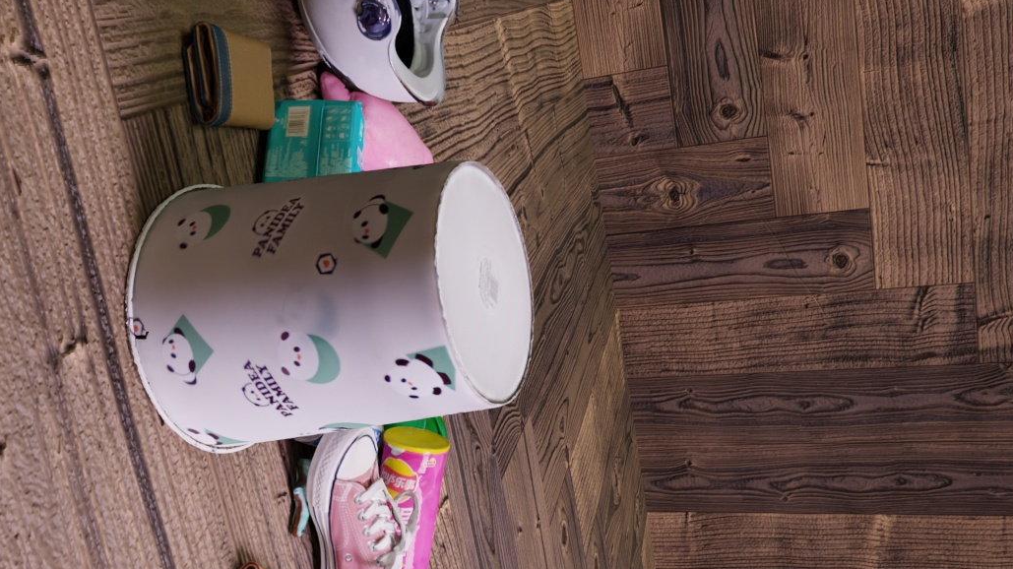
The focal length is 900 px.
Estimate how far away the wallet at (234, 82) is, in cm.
83.0
